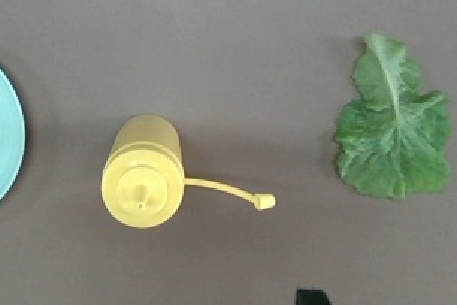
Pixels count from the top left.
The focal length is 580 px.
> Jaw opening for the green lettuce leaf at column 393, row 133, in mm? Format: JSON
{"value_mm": 108}
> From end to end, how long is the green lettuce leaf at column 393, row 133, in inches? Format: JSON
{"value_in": 6.2}
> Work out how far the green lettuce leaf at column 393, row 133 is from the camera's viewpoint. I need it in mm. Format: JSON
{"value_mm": 572}
